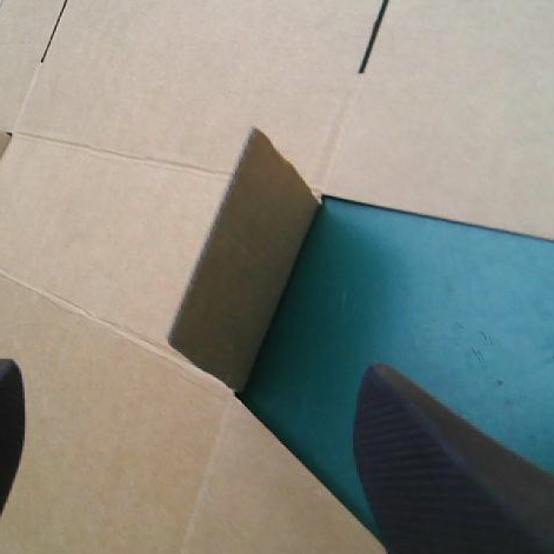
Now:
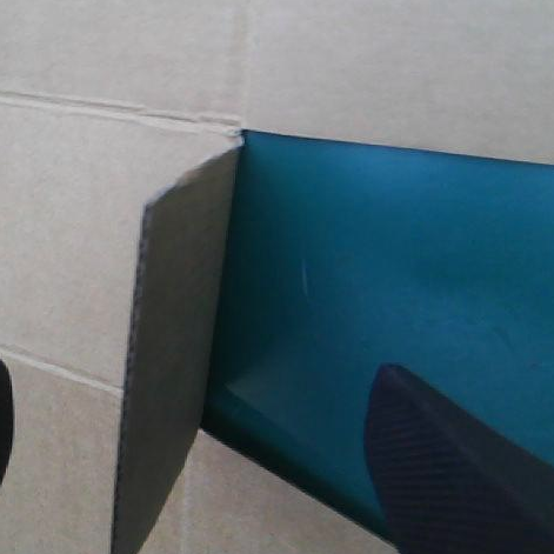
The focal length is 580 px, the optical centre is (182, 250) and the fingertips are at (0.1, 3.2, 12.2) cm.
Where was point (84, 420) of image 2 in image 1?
[153, 388]
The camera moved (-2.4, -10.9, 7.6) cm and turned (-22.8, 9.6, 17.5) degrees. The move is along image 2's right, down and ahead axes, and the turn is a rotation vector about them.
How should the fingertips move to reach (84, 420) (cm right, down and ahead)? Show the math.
Match in image 1: (153, 388)
Lens distortion: small
Without the rotation = (153, 388) rotated by (22.8, -9.6, -17.5) degrees = (63, 175)
Parallax in y = 175 - 420 = -245 px
Pixels from centre = 175 - 250 = -75 px
Depth = (focal length × move down - pixels from centre × move ahead) / parallax = (580 × (-10.9) - (-75) × 7.6) / (-245) = (-6322 - (-570)) / (-245) = -5752 / (-245) = 23.5 cm
Right of the camera = (x - centre x) × depth / focal length = (84 - 182) × 23.5 / 580 = -4.0 cm
Down from the camera = (y - centre y) × depth / focal length = (420 - 250) × 23.5 / 580 = 6.9 cm
From the fingertips = (right, down, depth) - fingertips = (-4.0, 6.9, 23.5) - (0.1, 3.2, 12.2) = (-4.1, 3.7, 11.3) cm
Between the fingers? no
